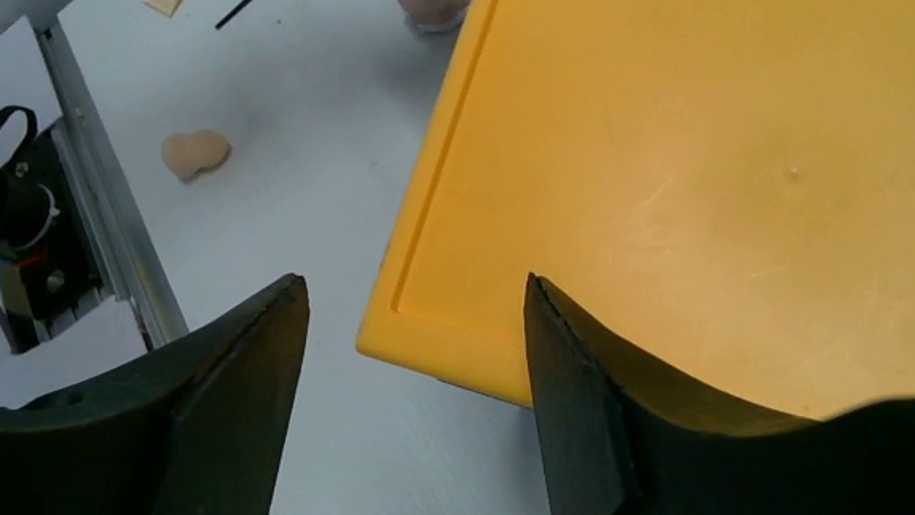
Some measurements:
### Say whether the arm needs to shift left or right to align with the yellow lid.
Right

### How far in the gripper's pointing direction does the yellow lid lie beyond the fingertips?
5.8 centimetres

